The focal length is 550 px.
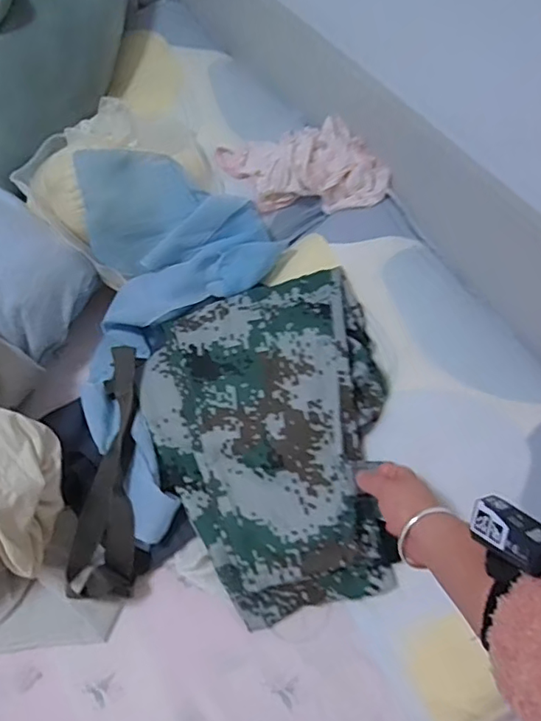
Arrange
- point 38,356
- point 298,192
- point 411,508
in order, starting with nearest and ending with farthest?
point 411,508 < point 38,356 < point 298,192

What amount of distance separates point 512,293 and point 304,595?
1.571 ft

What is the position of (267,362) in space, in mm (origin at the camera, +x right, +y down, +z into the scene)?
(-4, 2, 709)

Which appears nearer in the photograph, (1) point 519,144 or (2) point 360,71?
(1) point 519,144

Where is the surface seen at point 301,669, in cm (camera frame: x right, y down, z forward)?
(3.7, 36.9, 66.0)

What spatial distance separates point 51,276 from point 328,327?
14.80 inches

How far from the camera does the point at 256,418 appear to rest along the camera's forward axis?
2.305 ft

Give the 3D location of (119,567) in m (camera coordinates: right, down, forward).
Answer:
(-0.180, 0.246, 0.657)

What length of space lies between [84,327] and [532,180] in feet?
2.154

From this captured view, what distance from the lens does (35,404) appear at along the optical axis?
81.0cm

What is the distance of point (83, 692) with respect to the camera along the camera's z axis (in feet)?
2.083

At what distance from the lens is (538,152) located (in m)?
0.639

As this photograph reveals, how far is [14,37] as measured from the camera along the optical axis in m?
0.796

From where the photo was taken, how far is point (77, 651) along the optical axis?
0.655 metres

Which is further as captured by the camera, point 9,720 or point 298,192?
point 298,192

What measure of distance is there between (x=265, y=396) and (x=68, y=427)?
289mm

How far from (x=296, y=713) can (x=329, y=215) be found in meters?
0.679

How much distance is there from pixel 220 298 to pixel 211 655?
460 millimetres

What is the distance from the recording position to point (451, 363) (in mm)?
877

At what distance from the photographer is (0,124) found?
0.849 metres

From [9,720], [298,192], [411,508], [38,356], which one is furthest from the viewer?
[298,192]

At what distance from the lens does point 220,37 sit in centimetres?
102.4

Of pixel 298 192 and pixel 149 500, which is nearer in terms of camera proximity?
pixel 149 500
